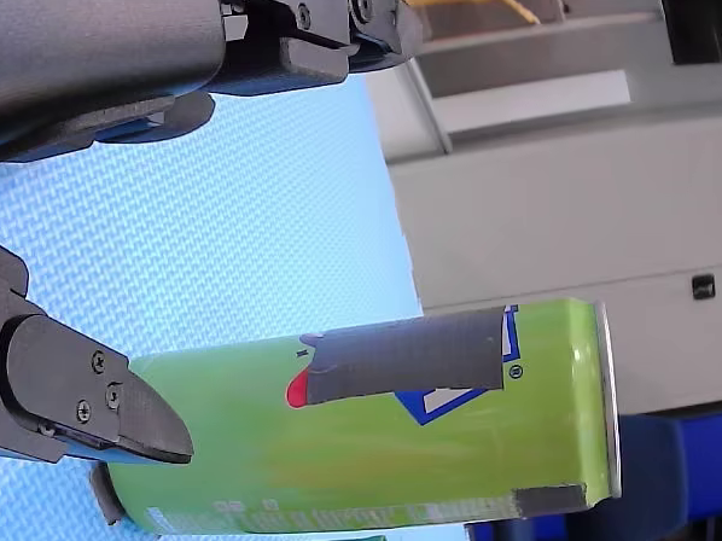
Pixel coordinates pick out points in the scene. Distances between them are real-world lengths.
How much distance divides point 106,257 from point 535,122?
233.5 centimetres

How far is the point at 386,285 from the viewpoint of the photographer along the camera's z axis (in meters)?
0.56

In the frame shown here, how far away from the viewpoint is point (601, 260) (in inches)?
91.49

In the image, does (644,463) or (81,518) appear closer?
(81,518)

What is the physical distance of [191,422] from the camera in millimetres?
207

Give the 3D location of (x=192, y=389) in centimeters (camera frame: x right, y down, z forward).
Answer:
(-4.4, 3.1, 21.2)

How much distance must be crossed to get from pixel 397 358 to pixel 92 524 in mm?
96

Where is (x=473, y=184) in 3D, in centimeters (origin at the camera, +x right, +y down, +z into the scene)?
(33.0, -25.3, 235.4)

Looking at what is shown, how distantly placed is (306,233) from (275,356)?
0.21m

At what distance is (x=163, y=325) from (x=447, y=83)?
2.29 m

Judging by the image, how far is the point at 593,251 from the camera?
232.4 centimetres

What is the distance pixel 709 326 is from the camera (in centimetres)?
232.7

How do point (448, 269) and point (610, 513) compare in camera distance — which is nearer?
point (610, 513)

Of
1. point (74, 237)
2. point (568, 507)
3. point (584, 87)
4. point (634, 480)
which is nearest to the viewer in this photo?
point (568, 507)

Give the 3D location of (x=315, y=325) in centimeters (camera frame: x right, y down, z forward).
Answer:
(-2.2, 2.7, 40.7)

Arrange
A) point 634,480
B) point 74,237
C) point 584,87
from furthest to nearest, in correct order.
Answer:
1. point 584,87
2. point 634,480
3. point 74,237

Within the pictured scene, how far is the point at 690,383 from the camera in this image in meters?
2.39

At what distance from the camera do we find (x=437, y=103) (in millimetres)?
2474

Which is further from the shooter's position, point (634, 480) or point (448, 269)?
point (448, 269)

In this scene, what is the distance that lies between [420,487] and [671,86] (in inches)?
95.52

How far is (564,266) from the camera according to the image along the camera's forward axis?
2.35 m

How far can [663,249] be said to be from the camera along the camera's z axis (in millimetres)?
2286

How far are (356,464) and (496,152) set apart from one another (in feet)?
7.18
